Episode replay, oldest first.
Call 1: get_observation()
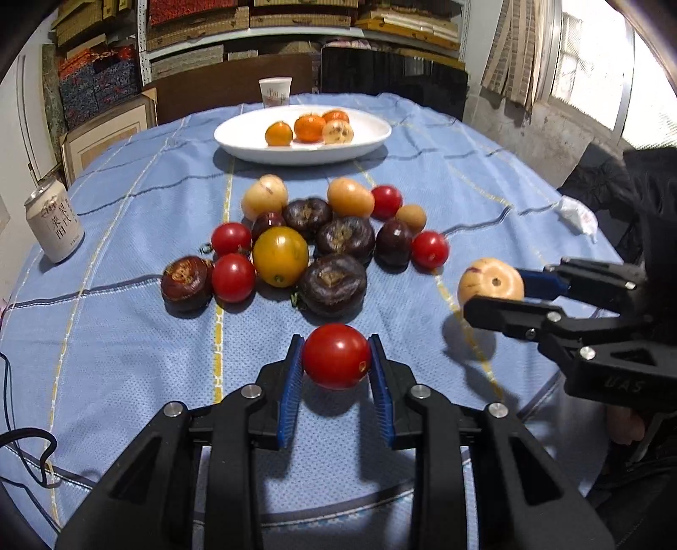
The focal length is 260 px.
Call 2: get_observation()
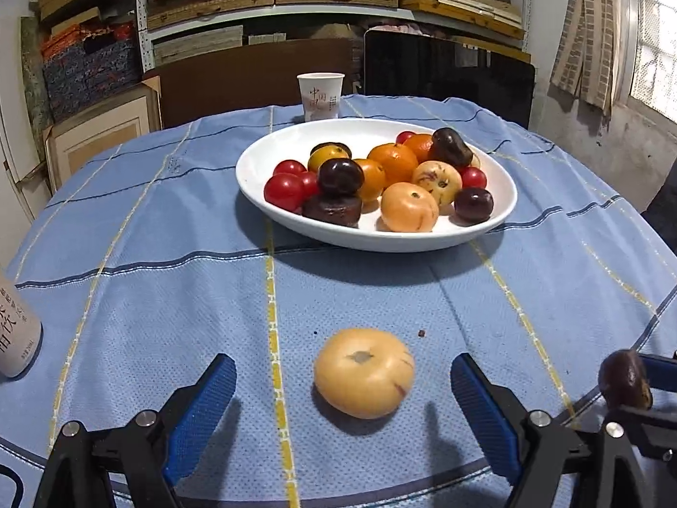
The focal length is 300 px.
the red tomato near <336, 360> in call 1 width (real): 3 cm.
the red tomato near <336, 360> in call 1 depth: 10 cm.
